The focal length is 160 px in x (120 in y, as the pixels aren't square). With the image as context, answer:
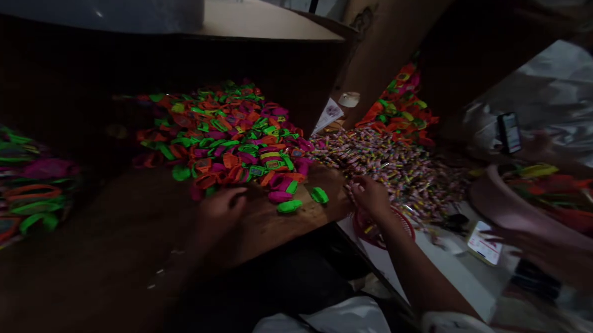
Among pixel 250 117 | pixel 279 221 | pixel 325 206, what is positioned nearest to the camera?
pixel 279 221

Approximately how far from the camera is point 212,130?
51.8 centimetres

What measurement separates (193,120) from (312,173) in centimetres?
42.6

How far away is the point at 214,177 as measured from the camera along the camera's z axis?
372 millimetres

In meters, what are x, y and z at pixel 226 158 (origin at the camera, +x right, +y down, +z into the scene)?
(-0.180, -0.026, 0.388)

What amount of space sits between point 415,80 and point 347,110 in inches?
18.09

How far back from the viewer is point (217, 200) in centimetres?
25.0

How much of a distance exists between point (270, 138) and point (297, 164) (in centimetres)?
14.7

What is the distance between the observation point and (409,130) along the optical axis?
69.9 cm

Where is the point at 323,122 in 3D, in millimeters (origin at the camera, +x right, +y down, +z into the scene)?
(98, -215, 595)

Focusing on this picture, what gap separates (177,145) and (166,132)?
2.43 inches

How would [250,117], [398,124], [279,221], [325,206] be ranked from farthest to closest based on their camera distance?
[398,124] > [250,117] > [325,206] > [279,221]

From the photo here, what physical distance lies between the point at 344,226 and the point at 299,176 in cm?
20.4

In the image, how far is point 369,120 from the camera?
62.9 centimetres

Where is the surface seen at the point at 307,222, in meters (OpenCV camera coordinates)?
(0.025, 0.176, 0.374)

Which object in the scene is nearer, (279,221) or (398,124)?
(279,221)

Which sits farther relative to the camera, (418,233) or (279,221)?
(418,233)

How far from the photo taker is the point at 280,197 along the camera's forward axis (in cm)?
39.2

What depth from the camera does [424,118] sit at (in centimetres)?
75.5

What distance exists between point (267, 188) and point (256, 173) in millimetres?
63

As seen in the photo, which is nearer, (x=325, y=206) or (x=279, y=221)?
(x=279, y=221)

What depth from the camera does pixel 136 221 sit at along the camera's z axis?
0.301 meters

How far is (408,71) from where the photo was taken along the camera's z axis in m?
0.750
